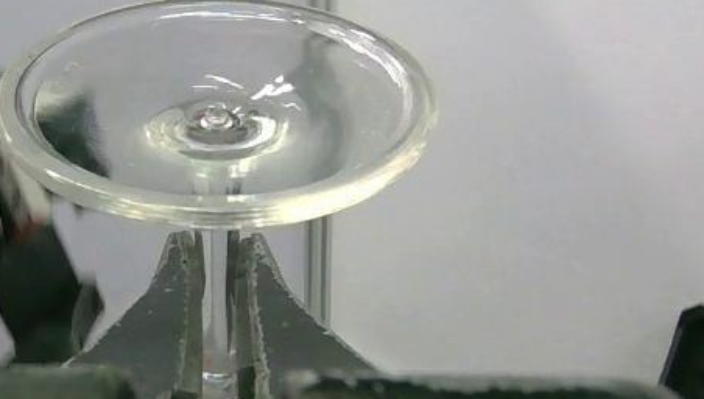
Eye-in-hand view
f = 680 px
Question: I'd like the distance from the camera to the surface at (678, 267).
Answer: Close to 0.67 meters.

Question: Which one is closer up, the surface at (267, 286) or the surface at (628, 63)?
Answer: the surface at (267, 286)

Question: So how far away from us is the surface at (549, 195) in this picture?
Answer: Roughly 0.75 meters.

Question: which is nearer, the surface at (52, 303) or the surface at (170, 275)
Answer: The surface at (170, 275) sits closer.

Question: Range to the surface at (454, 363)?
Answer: That's 0.89 meters.

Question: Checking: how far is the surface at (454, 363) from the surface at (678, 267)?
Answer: About 0.31 meters, straight-line.

